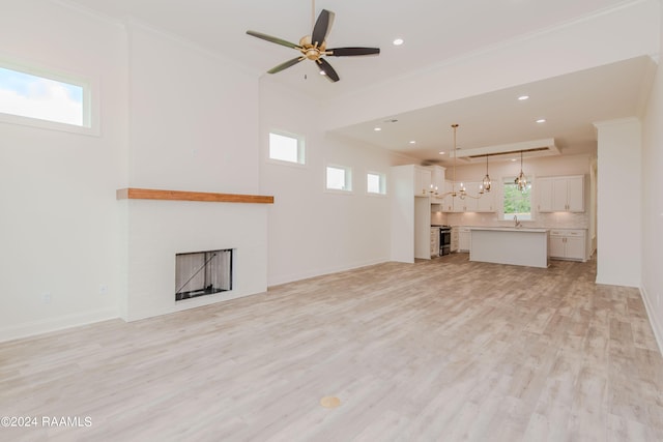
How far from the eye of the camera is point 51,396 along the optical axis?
225 centimetres

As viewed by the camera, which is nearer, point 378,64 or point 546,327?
point 546,327

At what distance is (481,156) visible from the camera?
29.5 feet

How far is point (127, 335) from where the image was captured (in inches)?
133

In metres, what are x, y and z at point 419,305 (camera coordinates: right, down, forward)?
(1.23, 1.20, 4.48)

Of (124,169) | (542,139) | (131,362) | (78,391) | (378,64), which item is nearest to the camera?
(78,391)

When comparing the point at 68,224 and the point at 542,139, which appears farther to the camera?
the point at 542,139

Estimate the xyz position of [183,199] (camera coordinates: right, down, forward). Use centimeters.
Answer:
(-194, -29, 418)

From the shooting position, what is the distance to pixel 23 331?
334 centimetres

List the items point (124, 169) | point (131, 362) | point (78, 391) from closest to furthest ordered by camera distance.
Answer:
point (78, 391) → point (131, 362) → point (124, 169)

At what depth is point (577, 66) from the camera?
12.5 ft

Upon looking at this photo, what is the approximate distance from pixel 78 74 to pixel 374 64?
3859mm

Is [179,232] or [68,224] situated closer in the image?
[68,224]

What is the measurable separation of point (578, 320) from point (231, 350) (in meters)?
4.06

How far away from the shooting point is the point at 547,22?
3820 millimetres

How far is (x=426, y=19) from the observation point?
3789mm

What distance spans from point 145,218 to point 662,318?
567cm

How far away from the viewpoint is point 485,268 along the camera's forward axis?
762 centimetres

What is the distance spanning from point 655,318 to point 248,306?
15.9ft

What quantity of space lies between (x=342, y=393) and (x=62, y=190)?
12.2 ft

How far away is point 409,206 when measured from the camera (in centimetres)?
851

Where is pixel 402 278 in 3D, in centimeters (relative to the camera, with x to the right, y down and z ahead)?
(141, 115, 633)

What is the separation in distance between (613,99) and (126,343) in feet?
23.6
